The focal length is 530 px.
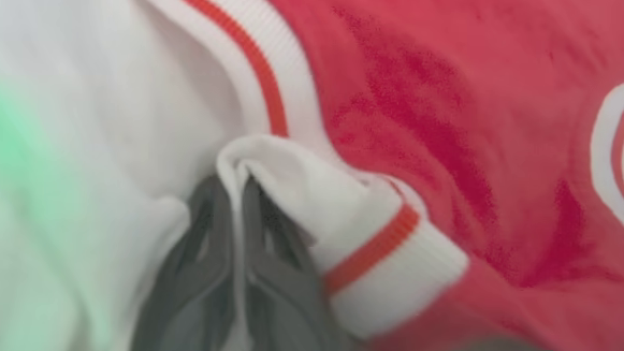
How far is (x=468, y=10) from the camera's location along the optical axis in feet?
0.450

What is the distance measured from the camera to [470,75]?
0.125 m

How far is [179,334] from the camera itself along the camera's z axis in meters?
0.065

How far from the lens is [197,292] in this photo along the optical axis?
0.226ft

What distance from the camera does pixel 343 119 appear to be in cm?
10.4

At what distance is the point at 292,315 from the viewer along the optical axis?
70 millimetres

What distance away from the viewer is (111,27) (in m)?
0.082

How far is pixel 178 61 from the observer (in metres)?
0.090

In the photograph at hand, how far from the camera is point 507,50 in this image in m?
0.143
